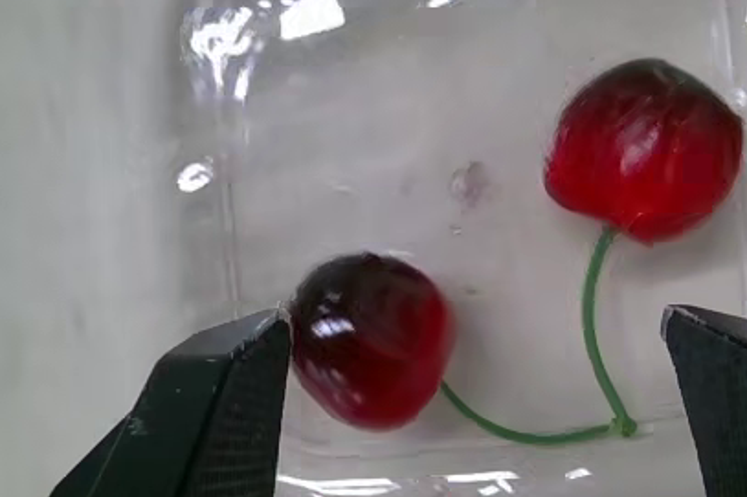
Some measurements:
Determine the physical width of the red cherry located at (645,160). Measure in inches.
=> 1.3 in.
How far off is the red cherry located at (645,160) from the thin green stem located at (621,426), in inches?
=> 2.2 in.
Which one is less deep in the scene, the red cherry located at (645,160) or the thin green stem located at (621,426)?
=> The red cherry.
